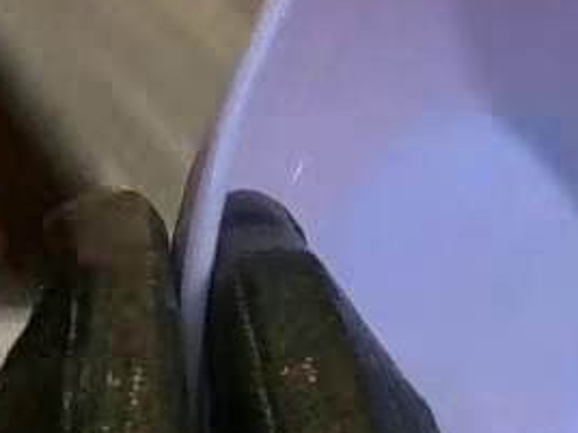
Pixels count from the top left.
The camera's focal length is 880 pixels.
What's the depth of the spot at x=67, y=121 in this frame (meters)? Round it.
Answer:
Around 0.37 m
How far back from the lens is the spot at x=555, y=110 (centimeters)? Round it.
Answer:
Around 14 cm
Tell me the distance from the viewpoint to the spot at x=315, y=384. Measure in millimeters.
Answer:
Around 64 mm
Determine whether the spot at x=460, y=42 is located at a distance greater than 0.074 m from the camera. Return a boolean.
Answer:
True
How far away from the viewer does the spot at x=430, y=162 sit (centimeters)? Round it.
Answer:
Around 13 cm
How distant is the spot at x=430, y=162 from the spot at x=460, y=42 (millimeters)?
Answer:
Around 17 mm
